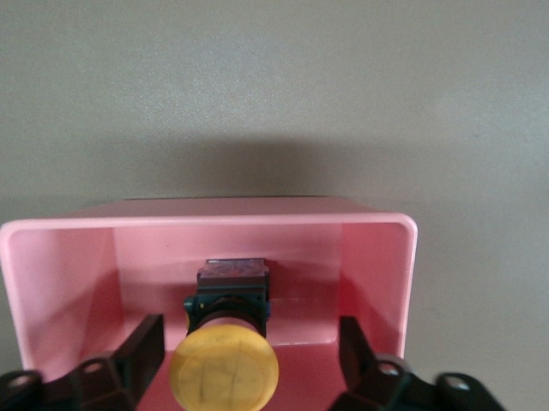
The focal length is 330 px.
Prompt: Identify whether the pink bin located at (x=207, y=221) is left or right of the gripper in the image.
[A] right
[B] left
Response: [B] left

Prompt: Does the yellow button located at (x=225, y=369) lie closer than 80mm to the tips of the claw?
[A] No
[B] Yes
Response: [B] Yes

